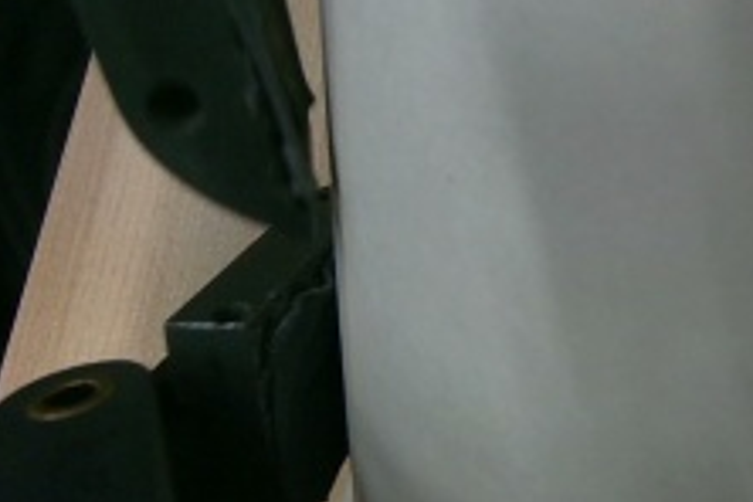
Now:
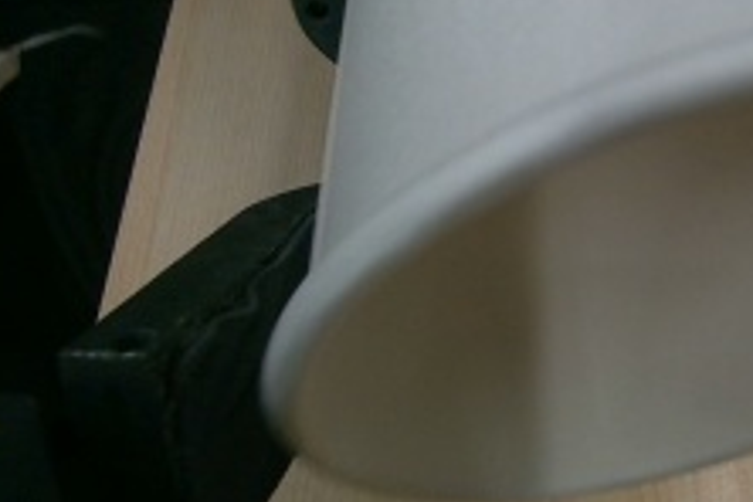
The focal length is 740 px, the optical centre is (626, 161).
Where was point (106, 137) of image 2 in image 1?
[69, 83]
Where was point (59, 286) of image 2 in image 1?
[3, 256]
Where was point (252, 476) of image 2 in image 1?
on the gripper
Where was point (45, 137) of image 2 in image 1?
out of view
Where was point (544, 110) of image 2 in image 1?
moved
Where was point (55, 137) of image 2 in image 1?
[8, 81]
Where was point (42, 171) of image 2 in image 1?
out of view
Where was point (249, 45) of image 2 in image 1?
out of view
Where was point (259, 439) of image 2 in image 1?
on the gripper
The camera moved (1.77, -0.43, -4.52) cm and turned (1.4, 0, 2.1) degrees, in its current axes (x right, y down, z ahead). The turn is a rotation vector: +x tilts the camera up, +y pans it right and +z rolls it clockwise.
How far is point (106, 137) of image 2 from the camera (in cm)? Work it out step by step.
Same point in image 1: (69, 83)
Lens distortion: small
With the camera's turn undone = (69, 83) rotated by (-1.4, 0, -2.1) degrees = (68, 122)
Shift in x = 68 - 106 = -38 px
Pixels from centre = 68 - 626 = -558 px
Depth = (focal length · move right - pixels from centre · move ahead) / shift = (740 · 1.77 - (-558) · (-4.52)) / (-38) = (1309.8 - 2522.16) / (-38) = -1212.36 / (-38) = 31.9 cm
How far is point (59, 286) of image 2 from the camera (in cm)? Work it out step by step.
Same point in image 1: (3, 256)
Lens distortion: small
With the camera's turn undone = (3, 256) rotated by (-1.4, 0, -2.1) degrees = (5, 297)
Shift in x = 5 - 59 = -54 px
Pixels from centre = 5 - 626 = -621 px
Depth = (focal length · move right - pixels from centre · move ahead) / shift = (740 · 1.77 - (-621) · (-4.52)) / (-54) = (1309.8 - 2806.92) / (-54) = -1497.12 / (-54) = 27.7 cm
